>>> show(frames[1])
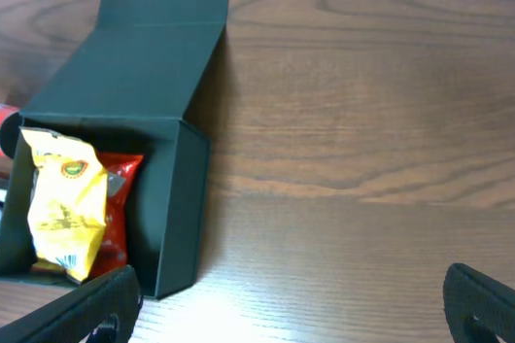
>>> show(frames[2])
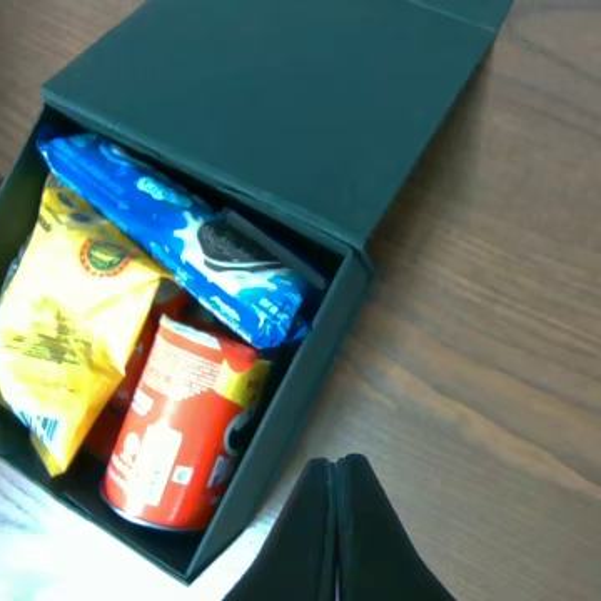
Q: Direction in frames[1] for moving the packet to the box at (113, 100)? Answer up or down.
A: up
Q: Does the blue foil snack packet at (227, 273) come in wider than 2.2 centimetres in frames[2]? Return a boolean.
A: true
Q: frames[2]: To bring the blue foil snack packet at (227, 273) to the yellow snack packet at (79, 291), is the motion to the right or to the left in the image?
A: left
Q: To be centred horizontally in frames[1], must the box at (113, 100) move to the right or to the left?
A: right
